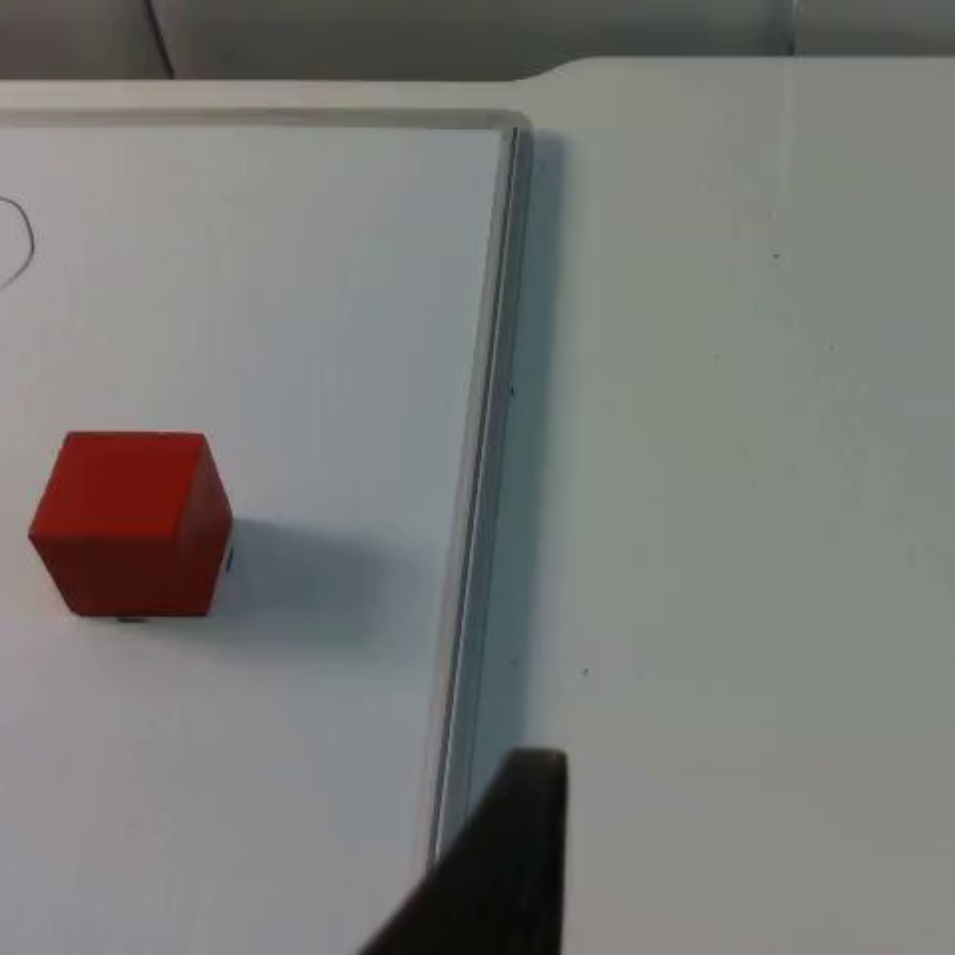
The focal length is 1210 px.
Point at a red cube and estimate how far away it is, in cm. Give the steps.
Position in the image: (132, 522)
Edges: (32, 524), (231, 524)
Apparent span = 231 − 32 = 199 px
Physical span ≈ 7.2 cm
Depth = focal length × physical span / apparent span = 1210 × 7.2 / 199 = 43.8 cm
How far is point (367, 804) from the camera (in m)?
0.41
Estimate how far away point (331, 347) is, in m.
0.56
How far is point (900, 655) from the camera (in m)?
0.45
